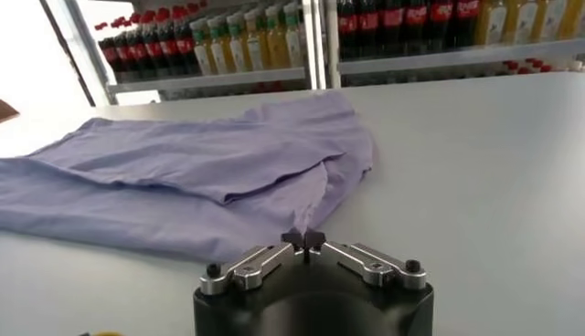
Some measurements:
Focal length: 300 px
How far into the scene is point (82, 168), counting from the camera in centimeters? No need to be exact. Answer: ~44 cm
How far from point (471, 227) is point (303, 174) in centimeters? No need to be exact. Answer: ~17 cm
Is point (303, 174) more distant from the camera than 50 cm? Answer: No
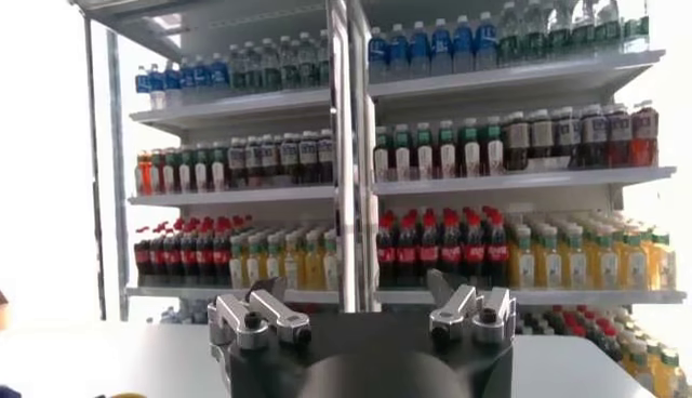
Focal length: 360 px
How far into the scene is point (106, 323), counting from the camera in centimeters? No need to be exact. Answer: ~80 cm
How far from point (520, 290) is point (173, 168) in centimeters? No need to be exact. Answer: ~133 cm
Is point (587, 293) more distant from the camera than 70 cm? Answer: Yes
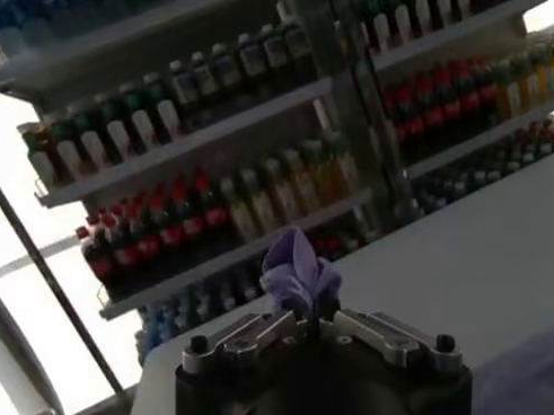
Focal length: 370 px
How far into the scene is point (227, 168), counting from the camera in centimeters? No need to be exact. Answer: ~130 cm
How far from point (130, 329) is point (425, 42) in centimeters? No need to be exact. Answer: ~163 cm
Is point (46, 333) more distant from the camera than 400 cm? Answer: No
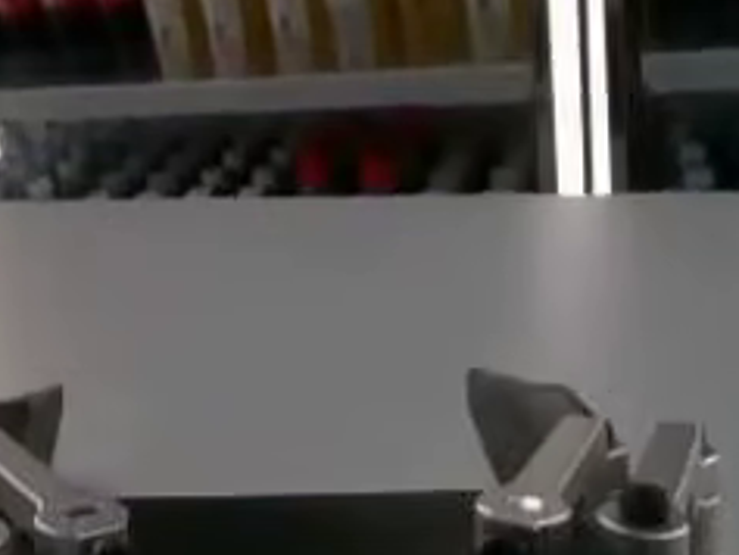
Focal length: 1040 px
How far into the scene is point (718, 54), counting from the camera in centimeters? No need to be exact. Answer: ~100 cm
How far from point (163, 294) is point (718, 54) in centimeters? No need to be exact. Answer: ~68 cm
Is point (163, 294) more distant from the camera than 25 cm? Answer: Yes
